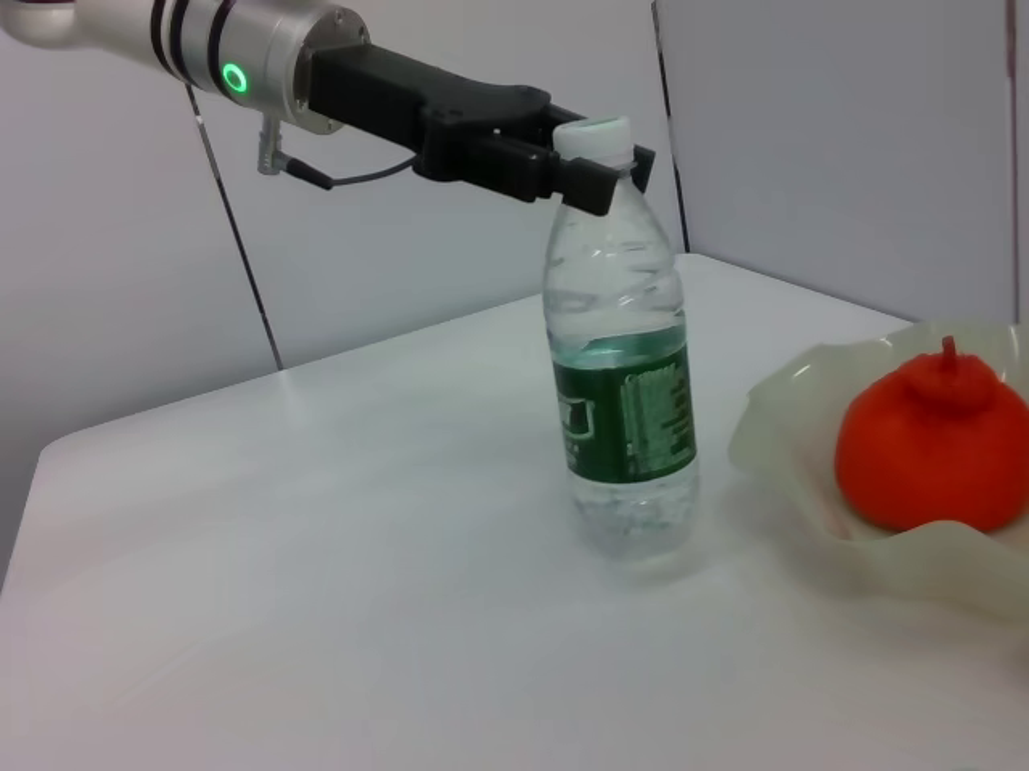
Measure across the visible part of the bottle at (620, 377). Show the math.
Actual size ≈ 20.3 cm
Edge pixels: (598, 121), (636, 558)
Size in pixels = sqrt((636 - 598)^2 + (558 - 121)^2) = 439 px
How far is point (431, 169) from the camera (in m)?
0.393
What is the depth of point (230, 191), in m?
0.774
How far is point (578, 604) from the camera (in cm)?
43.5
